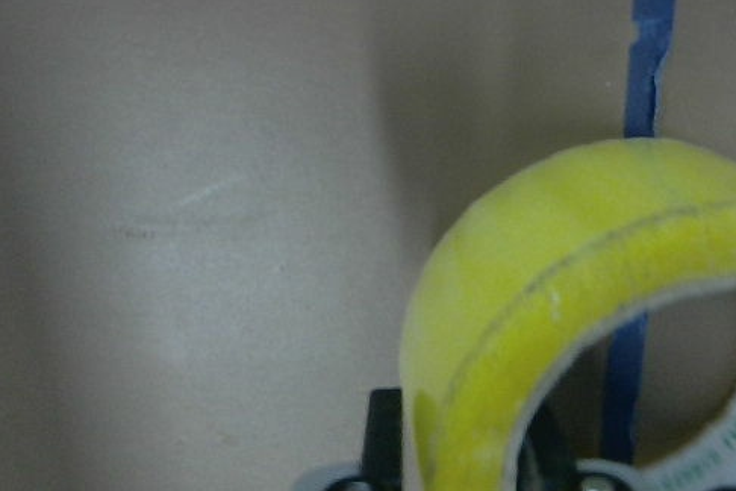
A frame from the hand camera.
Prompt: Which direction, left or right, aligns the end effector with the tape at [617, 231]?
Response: Right.

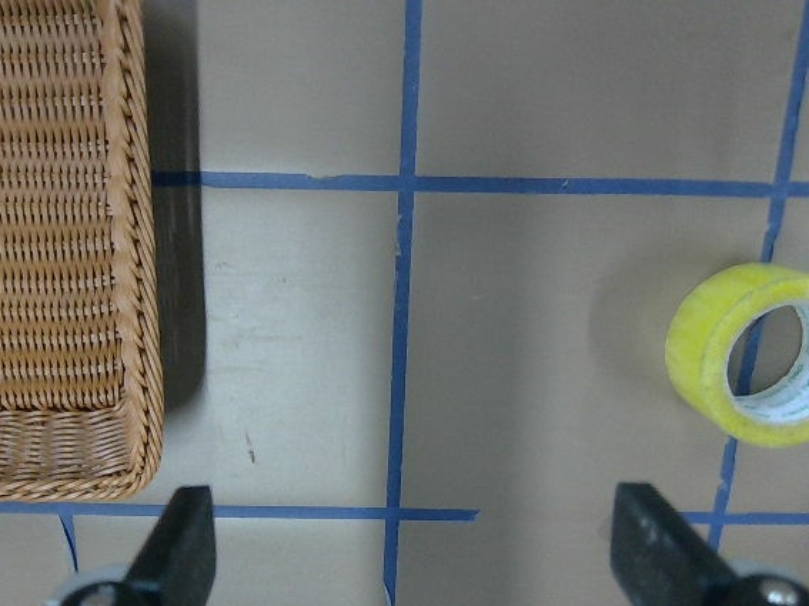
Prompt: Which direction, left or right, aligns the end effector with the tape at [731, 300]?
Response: Right.

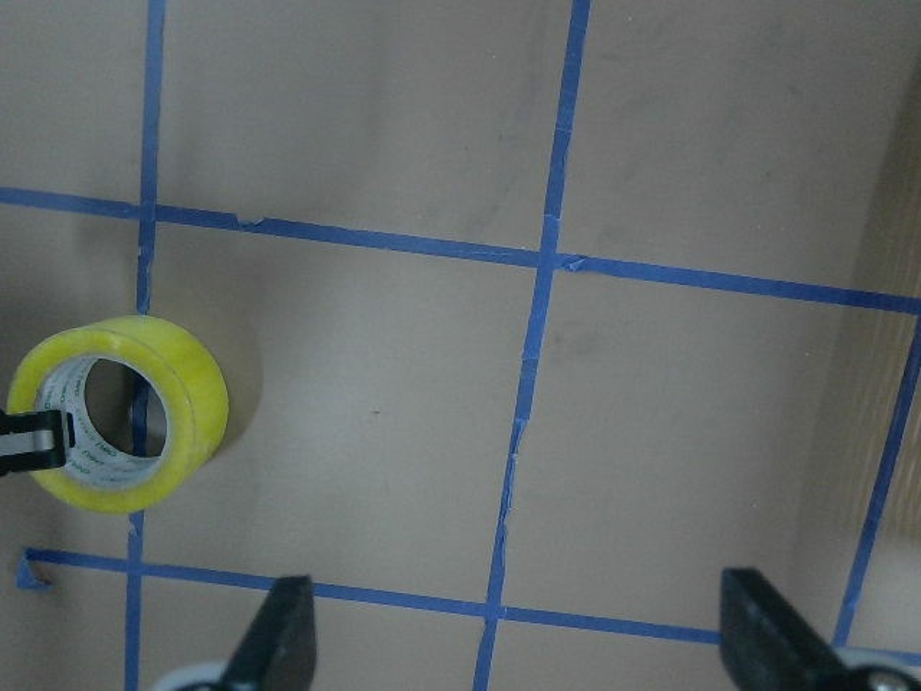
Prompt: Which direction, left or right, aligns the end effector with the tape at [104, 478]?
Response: Left.

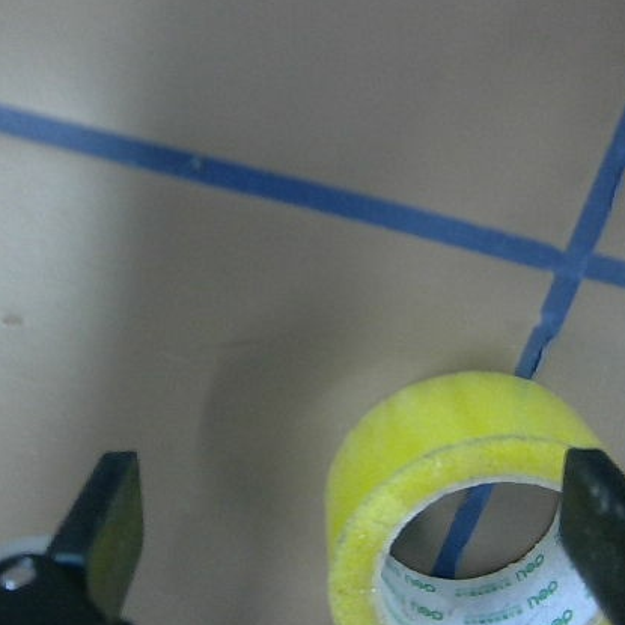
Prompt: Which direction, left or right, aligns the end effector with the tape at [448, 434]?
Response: Right.

